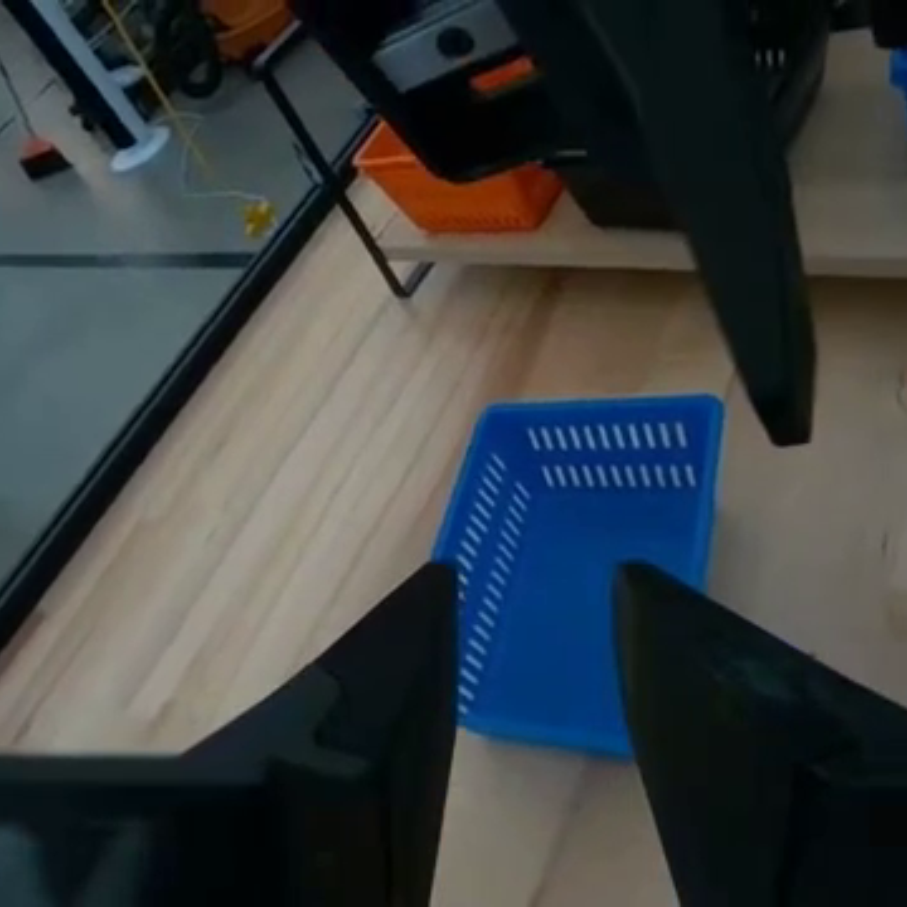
For the fingertips to be even with the blue basket at [585, 482], the arm must advance 27.9 centimeters.
Measured at the fingertips, my distance to the shelf board at [895, 222] is 35.6 centimeters.
For alignment with the blue basket at [585, 482], the direction of travel is right.
